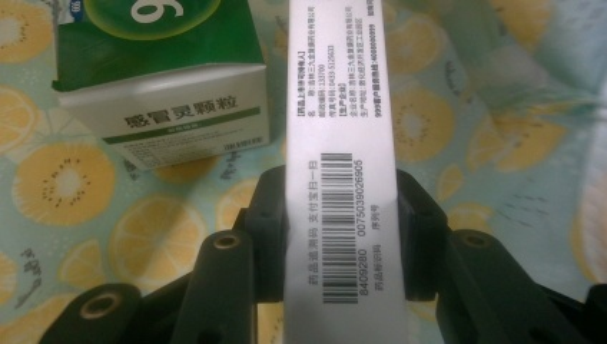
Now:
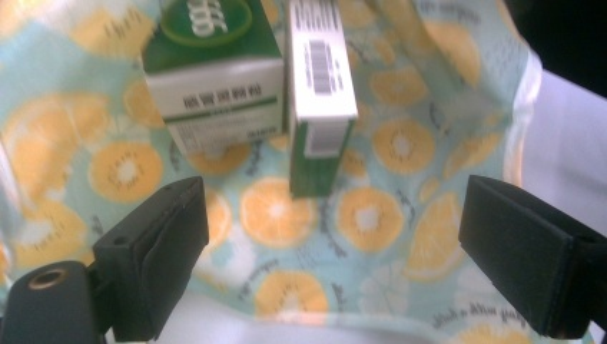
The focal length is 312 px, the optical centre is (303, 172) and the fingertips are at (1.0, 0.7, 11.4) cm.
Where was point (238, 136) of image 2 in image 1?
[212, 150]
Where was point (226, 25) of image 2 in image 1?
[182, 3]
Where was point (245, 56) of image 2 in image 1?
[211, 65]
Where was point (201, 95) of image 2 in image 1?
[150, 114]
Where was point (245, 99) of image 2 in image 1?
[215, 113]
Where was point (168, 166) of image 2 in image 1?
[122, 175]
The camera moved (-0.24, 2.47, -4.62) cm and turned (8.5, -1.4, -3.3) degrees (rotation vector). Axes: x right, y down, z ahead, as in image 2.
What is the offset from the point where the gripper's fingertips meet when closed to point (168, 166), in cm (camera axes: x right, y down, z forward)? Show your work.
Same point in image 1: (122, 175)
Lens distortion: small
With the camera's turn undone = (122, 175) rotated by (-8.5, 1.4, 3.3) degrees = (129, 211)
Disparity in y = 211 - 166 = 45 px
Pixels from centre = 211 - 172 = 39 px
Depth = (focal length * move down - pixels from centre * move ahead) / disparity = (312 * 2.47 - 39 * (-4.62)) / 45 = (770.64 - (-180.18)) / 45 = 950.82 / 45 = 21.1 cm
Right of the camera = (x - centre x) * depth / focal length = (168 - 303) * 21.1 / 312 = -9.1 cm
Down from the camera = (y - centre y) * depth / focal length = (166 - 172) * 21.1 / 312 = -0.4 cm
From the fingertips = (right, down, depth) - fingertips = (-9.1, -0.4, 21.1) - (1.0, 0.7, 11.4) = (-10.1, -1.1, 9.7) cm
Would closing now pinch that exact spot? no
